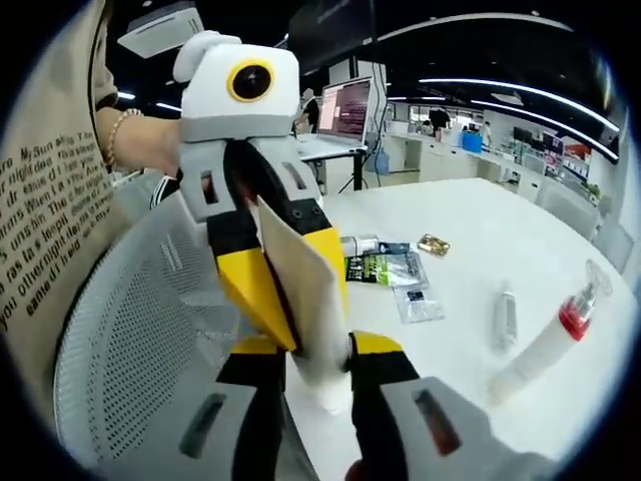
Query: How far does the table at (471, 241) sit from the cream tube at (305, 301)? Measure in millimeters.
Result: roughly 450 mm
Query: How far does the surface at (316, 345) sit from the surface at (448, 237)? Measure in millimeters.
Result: roughly 421 mm
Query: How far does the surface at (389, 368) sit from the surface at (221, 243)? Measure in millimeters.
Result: roughly 89 mm
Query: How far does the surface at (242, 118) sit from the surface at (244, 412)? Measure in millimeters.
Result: roughly 143 mm
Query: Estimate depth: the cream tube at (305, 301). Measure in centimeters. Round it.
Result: Roughly 7 cm from the viewpoint.
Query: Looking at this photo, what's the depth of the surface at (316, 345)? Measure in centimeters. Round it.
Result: I'd estimate 7 cm.
